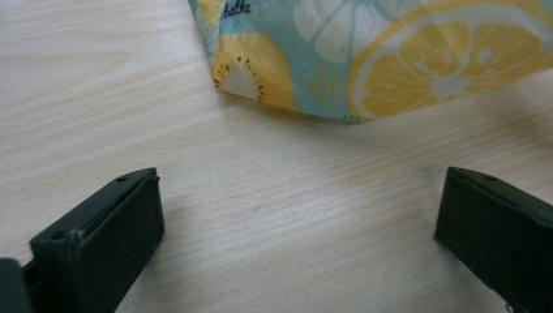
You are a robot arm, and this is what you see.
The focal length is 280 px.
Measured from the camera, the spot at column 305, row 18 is 9.2 centimetres away.
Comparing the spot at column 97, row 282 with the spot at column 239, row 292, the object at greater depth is the spot at column 239, row 292.
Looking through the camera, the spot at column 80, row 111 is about 12.0 centimetres away.
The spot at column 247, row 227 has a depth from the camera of 9.7 centimetres.
